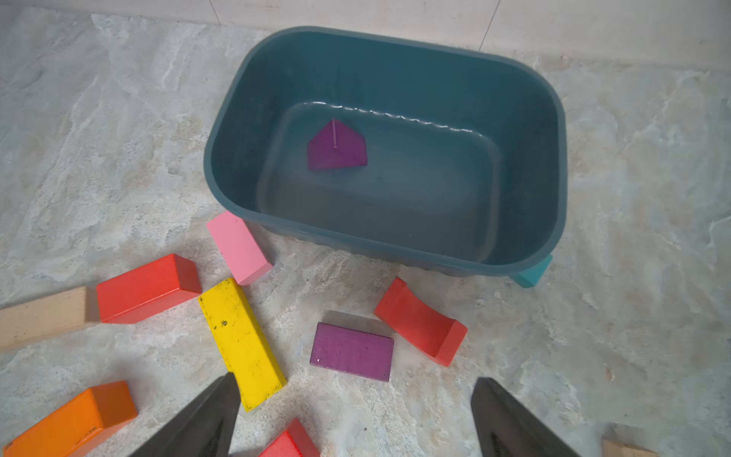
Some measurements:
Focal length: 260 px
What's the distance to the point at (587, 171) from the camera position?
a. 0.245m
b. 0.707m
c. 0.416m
a
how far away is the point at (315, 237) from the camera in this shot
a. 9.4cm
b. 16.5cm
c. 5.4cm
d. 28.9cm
b
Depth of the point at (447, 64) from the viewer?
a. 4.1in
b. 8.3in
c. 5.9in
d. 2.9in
b
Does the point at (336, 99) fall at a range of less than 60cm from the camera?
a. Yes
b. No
a
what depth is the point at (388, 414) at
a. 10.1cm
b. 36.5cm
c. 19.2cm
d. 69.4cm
c
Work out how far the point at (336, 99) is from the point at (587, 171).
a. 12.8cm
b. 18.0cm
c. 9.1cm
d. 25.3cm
d
